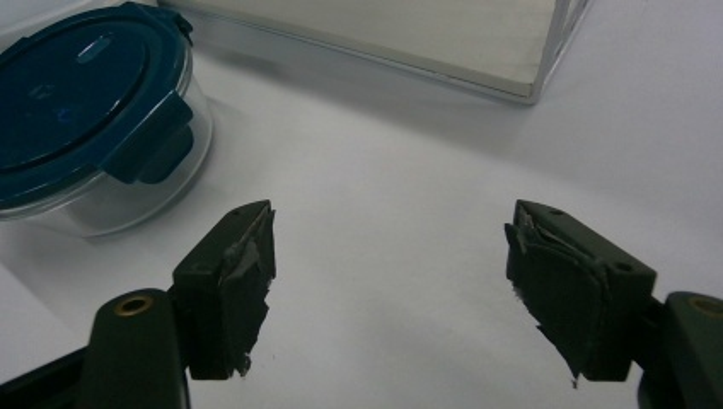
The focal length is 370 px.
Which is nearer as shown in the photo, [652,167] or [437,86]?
[652,167]

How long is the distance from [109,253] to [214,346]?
19.5cm

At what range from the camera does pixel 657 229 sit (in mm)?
169

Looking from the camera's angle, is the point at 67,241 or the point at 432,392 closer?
the point at 432,392

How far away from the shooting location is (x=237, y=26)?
31.7 centimetres

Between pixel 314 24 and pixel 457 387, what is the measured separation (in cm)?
25.3

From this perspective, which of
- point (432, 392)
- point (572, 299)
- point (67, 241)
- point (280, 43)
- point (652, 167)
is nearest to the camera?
point (572, 299)

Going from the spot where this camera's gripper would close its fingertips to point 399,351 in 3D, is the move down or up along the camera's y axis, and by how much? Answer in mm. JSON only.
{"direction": "down", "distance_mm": 59}

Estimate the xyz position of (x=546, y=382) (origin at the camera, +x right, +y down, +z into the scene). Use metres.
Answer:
(0.075, 0.072, 0.148)

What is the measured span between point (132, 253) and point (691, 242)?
28.8 cm

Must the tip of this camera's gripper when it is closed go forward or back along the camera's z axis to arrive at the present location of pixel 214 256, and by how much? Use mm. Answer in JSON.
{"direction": "back", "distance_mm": 39}

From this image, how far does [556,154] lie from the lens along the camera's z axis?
199 mm

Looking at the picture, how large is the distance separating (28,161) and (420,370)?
0.203 meters

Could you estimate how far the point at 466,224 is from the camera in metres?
0.189

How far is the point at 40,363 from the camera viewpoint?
19.3cm

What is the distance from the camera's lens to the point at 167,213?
0.229 m

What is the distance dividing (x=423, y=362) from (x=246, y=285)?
4.31 inches

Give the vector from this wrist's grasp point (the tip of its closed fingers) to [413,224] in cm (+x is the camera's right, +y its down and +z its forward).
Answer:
(1.9, 0.4, 8.2)

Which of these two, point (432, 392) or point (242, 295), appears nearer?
point (242, 295)

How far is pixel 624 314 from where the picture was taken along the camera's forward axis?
2.65 inches

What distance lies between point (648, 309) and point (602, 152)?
15.5 centimetres

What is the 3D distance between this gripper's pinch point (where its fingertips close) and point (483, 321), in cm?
8.3

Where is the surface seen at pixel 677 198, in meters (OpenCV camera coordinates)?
(0.151, -0.003, 0.175)

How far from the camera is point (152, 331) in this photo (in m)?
0.060

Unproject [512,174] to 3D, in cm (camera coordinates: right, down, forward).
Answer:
(8.1, -1.6, 19.8)

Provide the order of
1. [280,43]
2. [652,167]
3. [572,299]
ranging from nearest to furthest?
[572,299] → [652,167] → [280,43]

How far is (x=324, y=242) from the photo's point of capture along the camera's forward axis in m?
0.199
